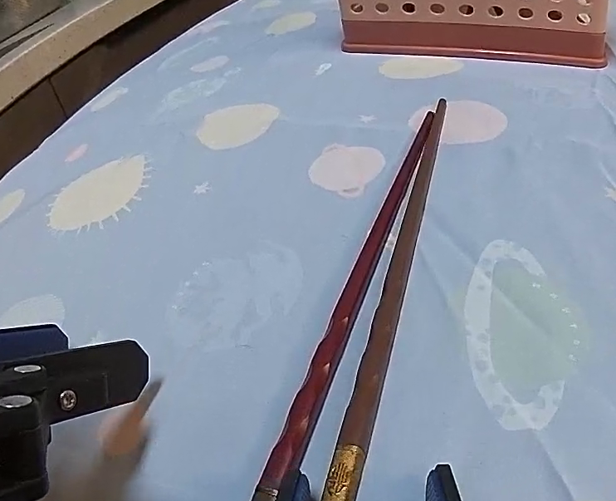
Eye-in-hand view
Say how far the red chopstick seen at (347,300) is from the spot at pixel (577,248).
About 0.08 m.
Guess how far the red chopstick seen at (347,300) is from the lens.
0.17 m or so.
What is the depth value of the brown chopstick seen at (393,300)?
Close to 0.16 m.
What distance separates the spot at pixel (300,322) from the camera?
Roughly 0.17 m from the viewpoint.
Give the depth of the spot at pixel (535,7) relative to the camera.
0.28 m, roughly.
Estimate the camera's range to the spot at pixel (129,481).
Looks like 0.14 m.
